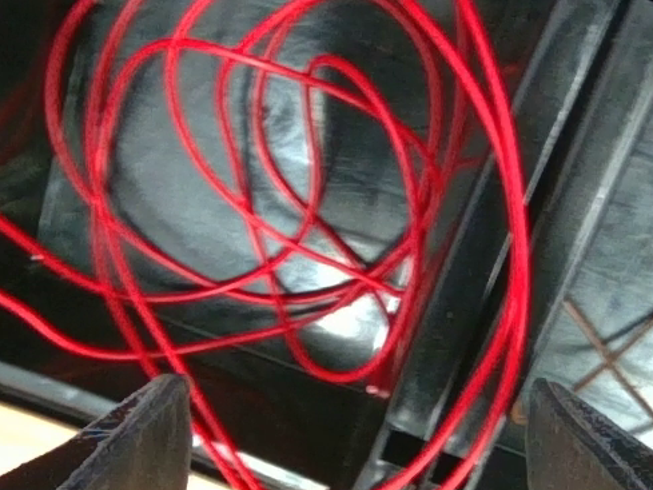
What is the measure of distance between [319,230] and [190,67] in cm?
5.2

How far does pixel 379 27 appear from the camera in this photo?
0.211 m

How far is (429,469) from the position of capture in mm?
168

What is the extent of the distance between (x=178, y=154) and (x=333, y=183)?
4.1 cm

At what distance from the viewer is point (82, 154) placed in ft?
0.757

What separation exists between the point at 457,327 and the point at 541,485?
3.4 cm

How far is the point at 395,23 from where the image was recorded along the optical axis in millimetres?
210

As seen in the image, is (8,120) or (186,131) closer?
(8,120)

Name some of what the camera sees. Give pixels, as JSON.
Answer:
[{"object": "red cable", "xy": [516, 236]}]

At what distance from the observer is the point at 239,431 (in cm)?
20.9

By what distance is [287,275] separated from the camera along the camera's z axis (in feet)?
0.765

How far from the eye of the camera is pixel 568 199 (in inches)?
5.58

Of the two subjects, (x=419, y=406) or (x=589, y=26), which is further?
(x=419, y=406)

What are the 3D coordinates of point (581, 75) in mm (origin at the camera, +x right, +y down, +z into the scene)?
(40, -27, 137)

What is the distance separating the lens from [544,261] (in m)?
0.146

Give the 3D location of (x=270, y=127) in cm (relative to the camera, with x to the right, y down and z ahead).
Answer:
(-1.4, -3.0, 22.3)

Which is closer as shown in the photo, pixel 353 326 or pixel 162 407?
pixel 162 407

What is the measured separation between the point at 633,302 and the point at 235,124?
0.365 ft
